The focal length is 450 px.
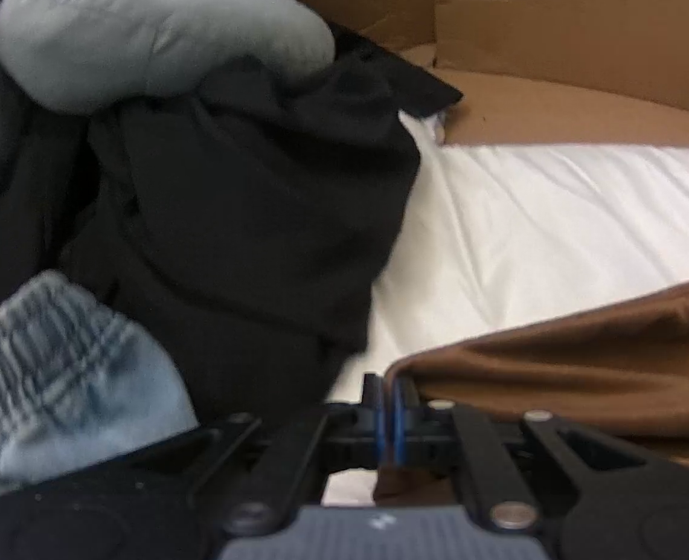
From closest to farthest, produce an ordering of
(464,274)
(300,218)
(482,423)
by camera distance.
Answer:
(482,423)
(300,218)
(464,274)

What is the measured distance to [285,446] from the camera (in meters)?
0.081

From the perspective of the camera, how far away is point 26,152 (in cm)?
22.7

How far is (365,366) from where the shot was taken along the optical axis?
21.3 cm

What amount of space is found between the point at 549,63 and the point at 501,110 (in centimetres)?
8.7

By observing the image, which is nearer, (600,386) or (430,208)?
(600,386)

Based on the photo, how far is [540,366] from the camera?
0.153 metres

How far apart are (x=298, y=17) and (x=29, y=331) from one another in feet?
0.811

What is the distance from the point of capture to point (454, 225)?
26.0 centimetres

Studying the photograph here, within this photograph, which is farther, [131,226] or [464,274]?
[464,274]

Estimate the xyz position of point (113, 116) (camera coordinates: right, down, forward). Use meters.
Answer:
(-0.140, -0.096, 0.230)

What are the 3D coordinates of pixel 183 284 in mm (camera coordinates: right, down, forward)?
(-76, 2, 202)

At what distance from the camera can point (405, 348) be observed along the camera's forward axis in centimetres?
21.9

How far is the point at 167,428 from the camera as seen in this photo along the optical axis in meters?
0.155

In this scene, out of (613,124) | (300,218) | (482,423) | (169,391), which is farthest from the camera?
(613,124)

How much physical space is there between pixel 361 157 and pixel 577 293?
14.2 centimetres

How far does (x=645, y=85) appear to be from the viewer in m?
0.348

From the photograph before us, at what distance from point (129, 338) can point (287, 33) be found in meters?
0.198

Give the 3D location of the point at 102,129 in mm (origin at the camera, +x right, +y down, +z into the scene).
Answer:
(-146, -89, 230)

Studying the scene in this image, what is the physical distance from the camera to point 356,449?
0.310ft

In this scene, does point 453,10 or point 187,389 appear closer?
point 187,389

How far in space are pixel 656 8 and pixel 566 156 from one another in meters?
0.204

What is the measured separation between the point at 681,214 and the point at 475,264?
15.9cm
